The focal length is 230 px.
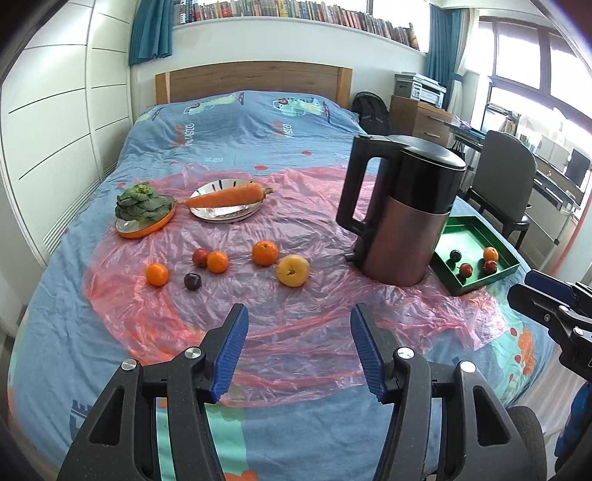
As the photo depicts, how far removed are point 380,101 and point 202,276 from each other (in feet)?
6.567

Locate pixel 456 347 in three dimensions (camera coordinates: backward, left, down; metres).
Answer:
(-0.261, -0.251, 0.164)

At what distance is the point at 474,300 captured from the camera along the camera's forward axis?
0.319m

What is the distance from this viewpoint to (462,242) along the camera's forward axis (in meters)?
0.477

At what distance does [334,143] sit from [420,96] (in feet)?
3.953

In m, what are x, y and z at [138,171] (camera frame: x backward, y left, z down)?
(-0.729, 0.637, -0.288)

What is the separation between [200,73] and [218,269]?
1.692 m

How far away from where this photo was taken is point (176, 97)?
4.313 ft

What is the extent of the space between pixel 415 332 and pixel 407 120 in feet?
6.162

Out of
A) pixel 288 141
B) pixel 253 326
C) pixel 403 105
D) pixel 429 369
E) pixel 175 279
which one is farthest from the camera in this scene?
pixel 403 105

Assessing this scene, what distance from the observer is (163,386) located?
0.195 ft

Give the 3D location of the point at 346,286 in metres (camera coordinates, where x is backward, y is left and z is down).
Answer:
(-0.355, -0.082, 0.073)

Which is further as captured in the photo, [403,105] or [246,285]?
[403,105]

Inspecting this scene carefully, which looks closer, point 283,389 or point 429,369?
point 429,369

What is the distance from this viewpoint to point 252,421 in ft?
0.627

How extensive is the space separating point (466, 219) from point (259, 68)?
65.65 inches

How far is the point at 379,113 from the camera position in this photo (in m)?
1.605

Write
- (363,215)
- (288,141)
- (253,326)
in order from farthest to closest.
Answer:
(288,141) → (363,215) → (253,326)

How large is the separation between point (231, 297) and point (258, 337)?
0.263ft

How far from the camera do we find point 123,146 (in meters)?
0.914

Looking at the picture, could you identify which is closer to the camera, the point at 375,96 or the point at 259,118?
the point at 259,118

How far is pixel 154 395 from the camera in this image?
0.058 meters

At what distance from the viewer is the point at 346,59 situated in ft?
4.667
